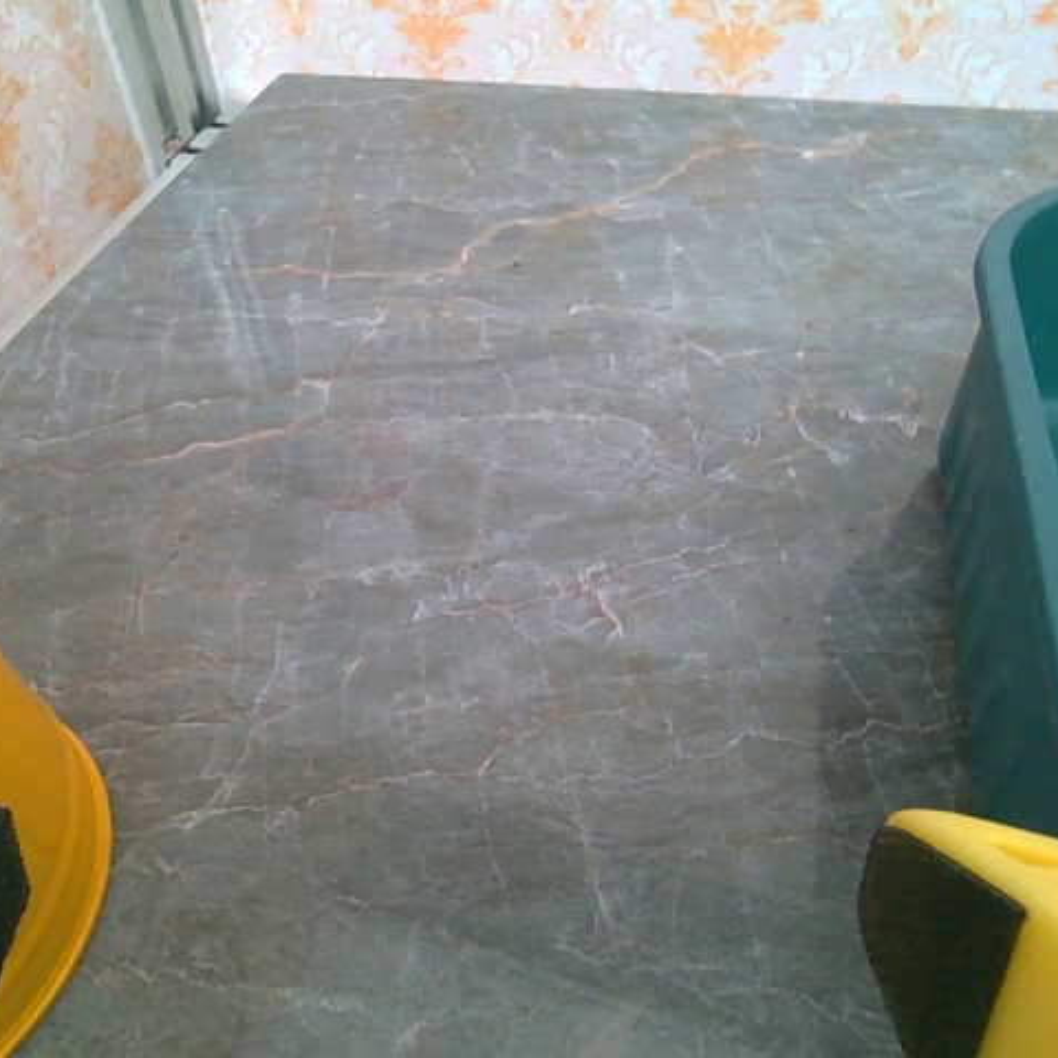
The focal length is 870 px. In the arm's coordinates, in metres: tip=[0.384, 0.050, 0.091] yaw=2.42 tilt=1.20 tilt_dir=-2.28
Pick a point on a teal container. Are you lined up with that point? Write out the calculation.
Teal container: pixel (1043, 452)
Going straight down, the gripper lands at: (468, 1034)
Error right in the image ≈ 0.102 m
Error up in the image ≈ 0.071 m
Image right, in the arm's axes = (cos(yaw), sin(yaw)) = (cos(2.42), sin(2.42)) = (-0.751, 0.661)
Image up, in the arm's axes = (-sin(yaw), cos(yaw)) = (-0.661, -0.751)
Move = error right * image right + error up * image up = 0.102 * (-0.751, 0.661) + 0.071 * (-0.661, -0.751) = (-0.124, 0.014) m
Target = tip + move = (0.384, 0.050) + (-0.124, 0.014) = (0.260, 0.064) m
Distance to move = sqrt((-0.124)^2 + 0.014^2) = 0.125 m
Lined up (within 0.02 m)? 0.125 >= 0.02, so no
